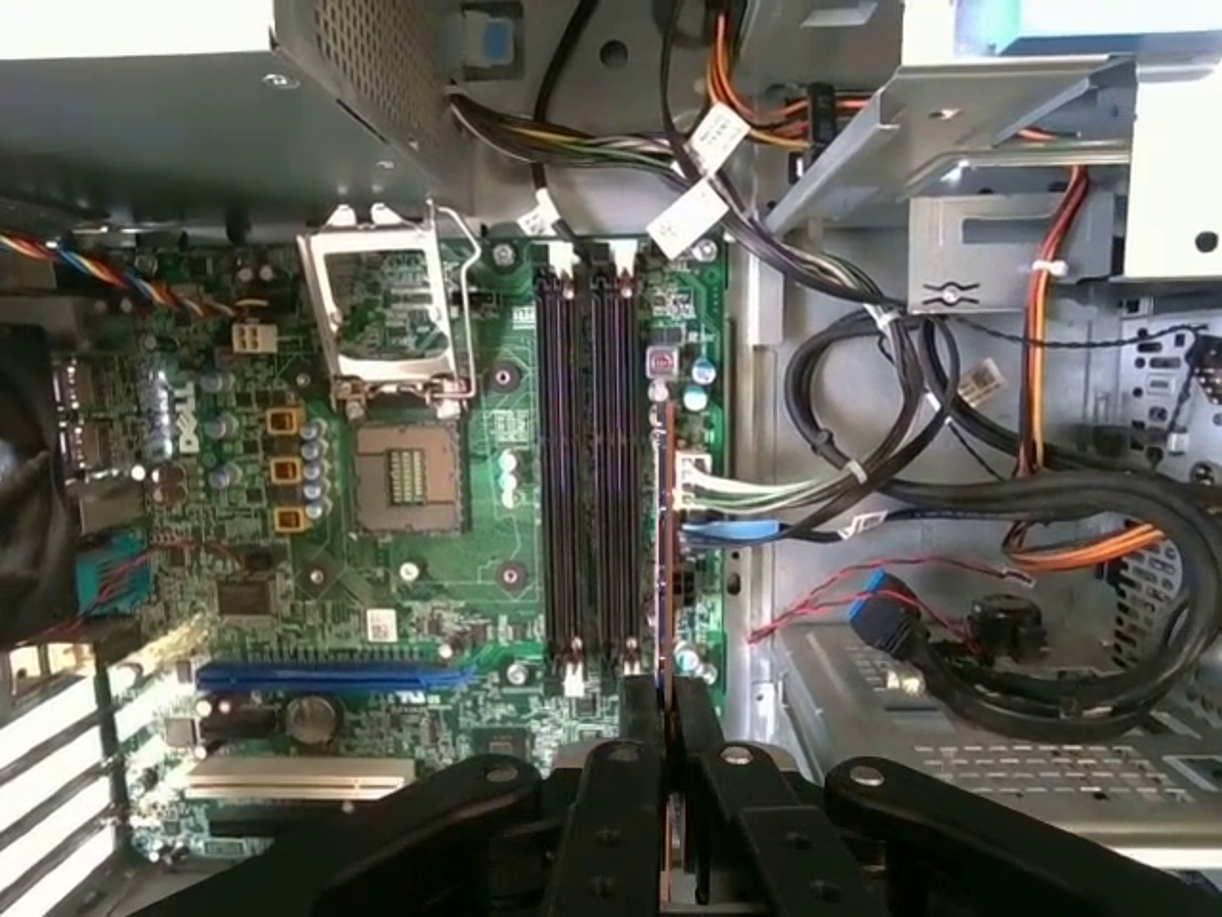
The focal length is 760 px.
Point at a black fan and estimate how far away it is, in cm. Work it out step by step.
Location: (35, 520)
Edge pixels: (37, 327), (37, 635)
Apparent span = 635 - 327 = 308 px
Actual span ≈ 9.3 cm
Depth = focal length × actual span / apparent span = 760 × 9.3 / 308 = 22.9 cm
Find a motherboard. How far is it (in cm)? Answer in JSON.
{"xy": [384, 583], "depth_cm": 28.8}
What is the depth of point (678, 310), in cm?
27.0
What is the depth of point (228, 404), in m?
0.280
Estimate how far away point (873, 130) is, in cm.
13.7
